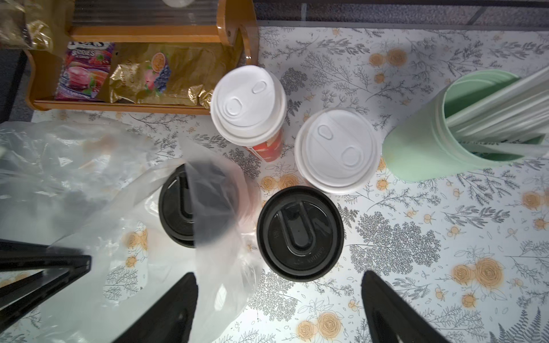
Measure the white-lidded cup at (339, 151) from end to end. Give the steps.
Actual span ≈ 8.9 cm
Edge pixels: (300, 129), (375, 172)
Span in pixels = √((375 - 300)² + (172 - 129)²) = 86 px
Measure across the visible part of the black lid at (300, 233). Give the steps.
Actual span ≈ 8.7 cm
Edge pixels: (257, 233), (343, 233)
Span in pixels = 343 - 257 = 86 px
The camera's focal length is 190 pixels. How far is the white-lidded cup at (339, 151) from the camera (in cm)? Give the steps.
Depth = focal length · actual span / span in pixels = 190 · 8.9 / 86 = 19.7 cm
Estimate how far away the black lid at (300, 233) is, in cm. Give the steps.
Depth = focal length · actual span / span in pixels = 190 · 8.7 / 86 = 19.2 cm
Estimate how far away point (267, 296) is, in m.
0.35
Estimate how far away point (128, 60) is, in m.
0.39
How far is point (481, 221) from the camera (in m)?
0.34
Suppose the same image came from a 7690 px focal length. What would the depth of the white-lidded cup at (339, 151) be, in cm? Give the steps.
Depth = focal length · actual span / span in pixels = 7690 · 8.9 / 86 = 795.8 cm
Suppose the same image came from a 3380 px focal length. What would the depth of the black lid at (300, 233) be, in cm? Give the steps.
Depth = focal length · actual span / span in pixels = 3380 · 8.7 / 86 = 341.9 cm
